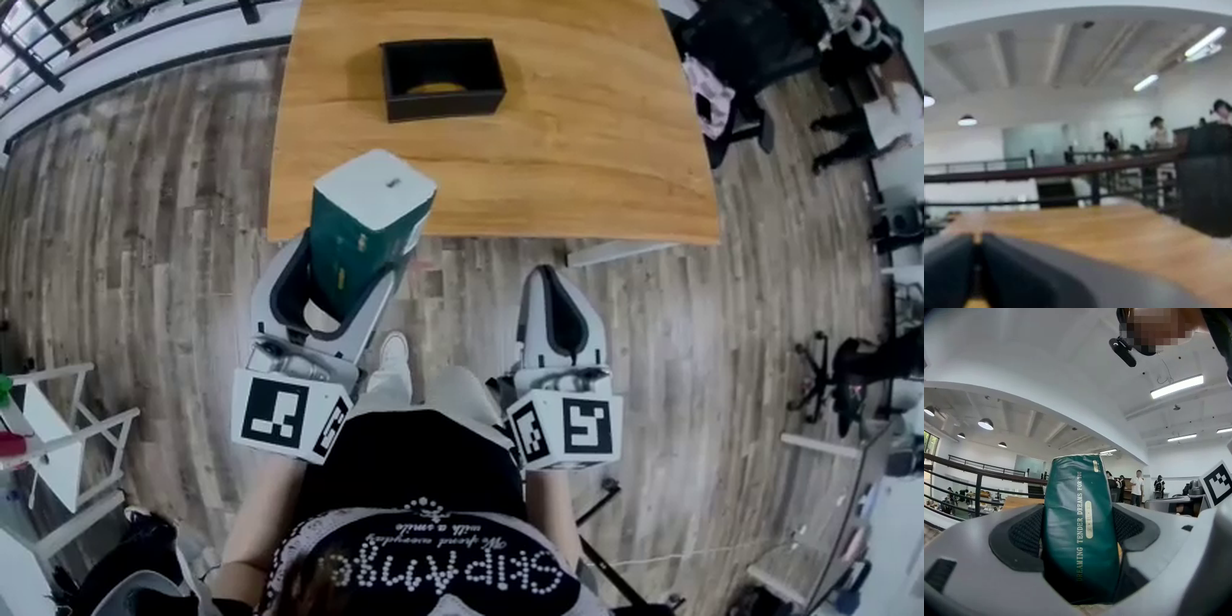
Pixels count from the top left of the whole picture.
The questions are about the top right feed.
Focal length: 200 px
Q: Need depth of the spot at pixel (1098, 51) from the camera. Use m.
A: 5.40 m.
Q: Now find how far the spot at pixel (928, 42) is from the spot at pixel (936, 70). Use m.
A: 3.89 m.
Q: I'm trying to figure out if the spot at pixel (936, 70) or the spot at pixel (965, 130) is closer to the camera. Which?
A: The spot at pixel (936, 70).
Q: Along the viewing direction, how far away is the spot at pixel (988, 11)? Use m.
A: 1.28 m.
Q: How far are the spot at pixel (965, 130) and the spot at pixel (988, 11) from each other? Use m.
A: 5.47 m.
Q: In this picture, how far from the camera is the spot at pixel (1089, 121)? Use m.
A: 7.10 m.
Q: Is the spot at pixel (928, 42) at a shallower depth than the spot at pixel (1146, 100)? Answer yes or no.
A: Yes.
